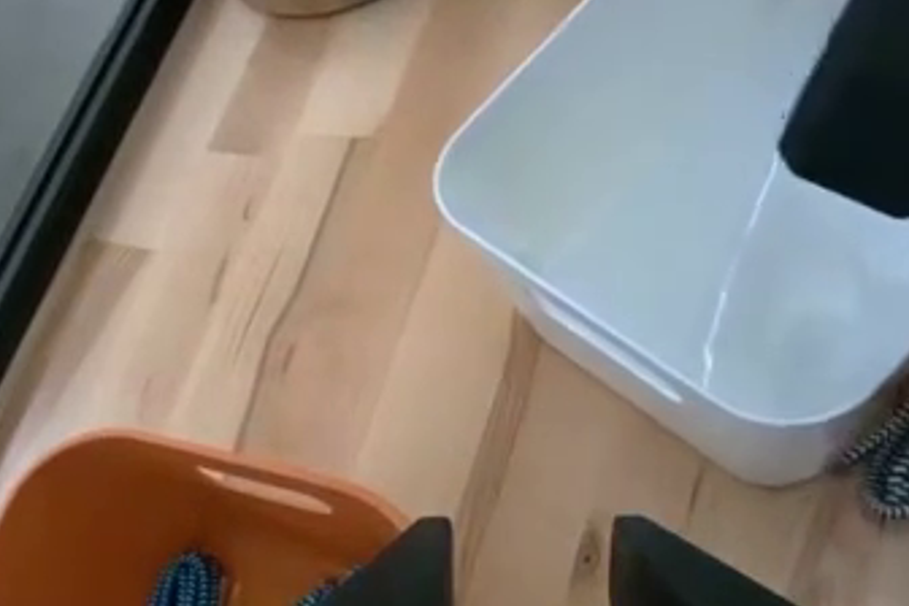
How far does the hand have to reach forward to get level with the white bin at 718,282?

201 mm more.

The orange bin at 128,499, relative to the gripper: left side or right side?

Left.

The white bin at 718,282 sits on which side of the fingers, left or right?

Hmm, right.

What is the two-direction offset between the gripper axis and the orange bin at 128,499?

It's 115 mm to the left and 74 mm down in the gripper's frame.

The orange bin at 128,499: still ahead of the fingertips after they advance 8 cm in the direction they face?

Yep

